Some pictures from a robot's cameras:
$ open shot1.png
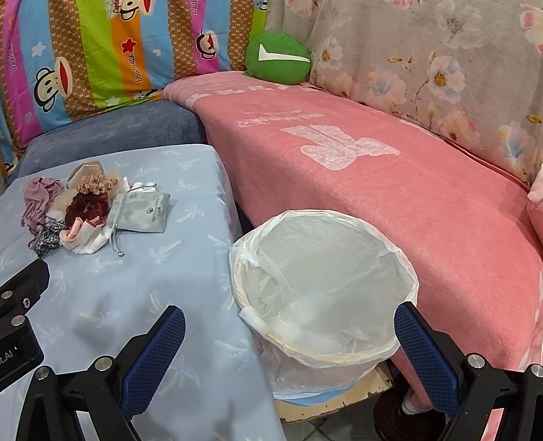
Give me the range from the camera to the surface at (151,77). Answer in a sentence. That's 949 mm.
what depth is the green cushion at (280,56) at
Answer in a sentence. I'd estimate 1129 mm.
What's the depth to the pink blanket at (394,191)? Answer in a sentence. It's about 440 mm away.
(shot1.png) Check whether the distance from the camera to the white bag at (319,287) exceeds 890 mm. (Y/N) N
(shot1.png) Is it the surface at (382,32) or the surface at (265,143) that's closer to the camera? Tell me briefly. Should be the surface at (265,143).
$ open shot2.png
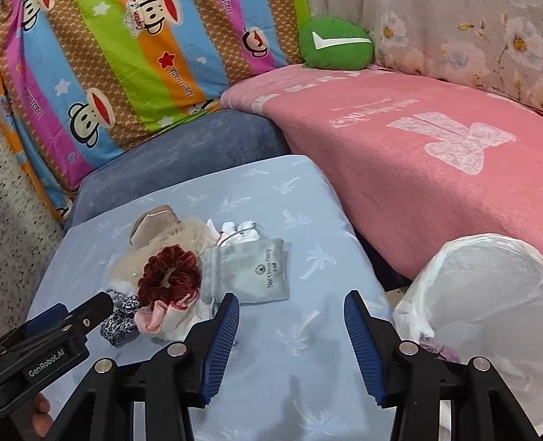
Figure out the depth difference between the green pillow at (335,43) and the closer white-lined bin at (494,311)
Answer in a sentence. It's 686 mm deeper.
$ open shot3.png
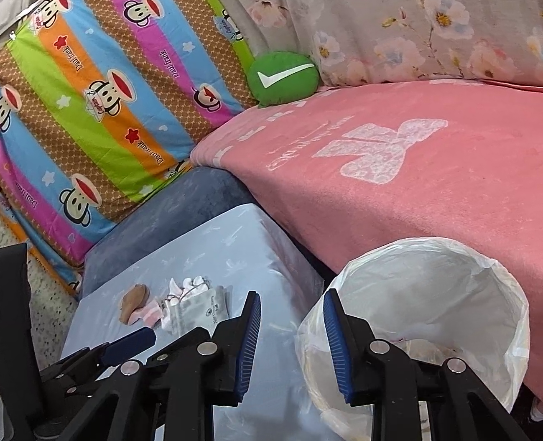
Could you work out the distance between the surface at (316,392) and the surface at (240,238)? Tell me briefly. Approximately 332 mm.
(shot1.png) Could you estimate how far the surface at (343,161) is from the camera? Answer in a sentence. I'd estimate 505 mm.
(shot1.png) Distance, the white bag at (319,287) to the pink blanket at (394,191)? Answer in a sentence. It's about 233 mm.
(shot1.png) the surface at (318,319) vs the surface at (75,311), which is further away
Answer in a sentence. The farther one is the surface at (318,319).
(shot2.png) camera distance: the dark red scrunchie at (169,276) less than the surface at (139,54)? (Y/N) Y
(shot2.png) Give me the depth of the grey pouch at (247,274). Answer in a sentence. It's roughly 283 mm from the lens.
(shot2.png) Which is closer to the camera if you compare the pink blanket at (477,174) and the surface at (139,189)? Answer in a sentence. Pretty sure it's the pink blanket at (477,174).
